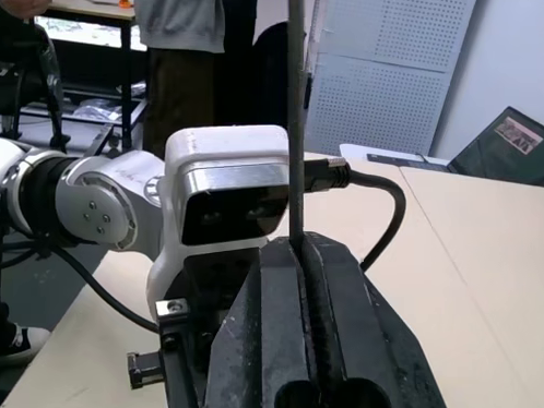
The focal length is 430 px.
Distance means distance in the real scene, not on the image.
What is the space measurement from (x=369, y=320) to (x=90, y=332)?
0.31 meters

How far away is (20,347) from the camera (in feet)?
3.13

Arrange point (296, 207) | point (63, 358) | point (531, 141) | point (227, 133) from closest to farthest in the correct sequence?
point (296, 207), point (227, 133), point (63, 358), point (531, 141)

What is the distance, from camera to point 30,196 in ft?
0.95

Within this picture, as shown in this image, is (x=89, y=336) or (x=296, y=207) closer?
(x=296, y=207)

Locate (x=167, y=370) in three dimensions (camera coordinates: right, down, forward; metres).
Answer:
(-0.040, 0.063, 0.161)

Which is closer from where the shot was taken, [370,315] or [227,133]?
[370,315]

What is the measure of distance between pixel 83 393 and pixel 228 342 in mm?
271

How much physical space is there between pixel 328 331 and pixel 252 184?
0.09 metres

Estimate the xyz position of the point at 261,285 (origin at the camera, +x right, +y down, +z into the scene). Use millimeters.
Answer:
(-2, 14, 73)

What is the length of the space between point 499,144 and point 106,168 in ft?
3.08

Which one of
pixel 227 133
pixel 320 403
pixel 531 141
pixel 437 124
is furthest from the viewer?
pixel 437 124

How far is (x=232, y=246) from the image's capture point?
18.4 centimetres

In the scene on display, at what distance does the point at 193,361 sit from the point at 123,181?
13.2cm

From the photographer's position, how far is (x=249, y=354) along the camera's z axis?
6.4 cm

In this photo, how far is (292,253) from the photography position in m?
0.08

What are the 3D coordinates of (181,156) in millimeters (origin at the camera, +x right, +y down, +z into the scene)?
(-32, -17, 149)

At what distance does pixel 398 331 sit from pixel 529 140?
1008 mm

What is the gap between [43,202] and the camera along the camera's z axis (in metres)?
0.29

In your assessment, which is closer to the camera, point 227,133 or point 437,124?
point 227,133

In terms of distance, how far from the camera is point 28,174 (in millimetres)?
291

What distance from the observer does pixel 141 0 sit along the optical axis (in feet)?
3.44

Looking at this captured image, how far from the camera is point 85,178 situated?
26.2 centimetres
